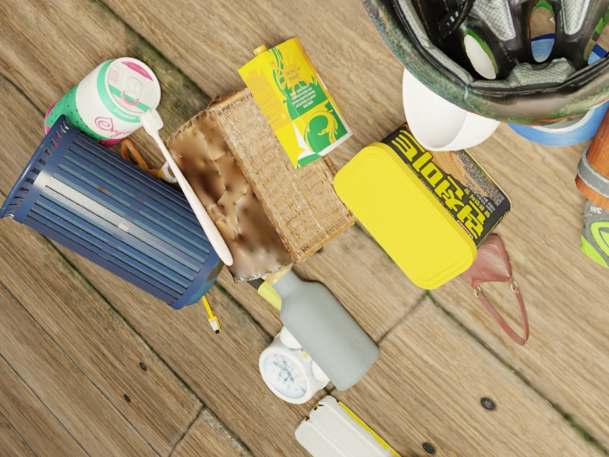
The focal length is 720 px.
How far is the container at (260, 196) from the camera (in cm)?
76.1
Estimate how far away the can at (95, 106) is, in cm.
90.1
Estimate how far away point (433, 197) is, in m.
0.60
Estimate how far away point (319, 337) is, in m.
0.80
